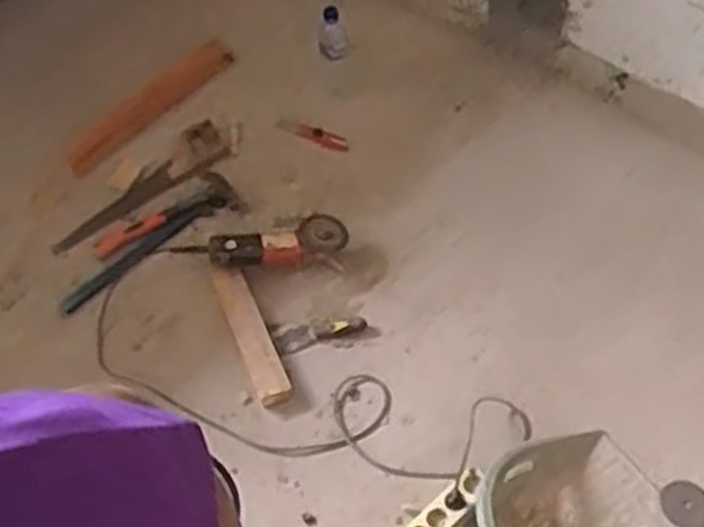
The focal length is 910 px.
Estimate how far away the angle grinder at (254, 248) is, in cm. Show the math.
Opposite edges: (162, 249), (339, 252)
Real span: about 36.0 cm
Apparent span = sqrt((339 - 162)^2 + (252 - 249)^2) = 177 px
Depth = focal length * real span / apparent span = 910 * 36.0 / 177 = 185.1 cm
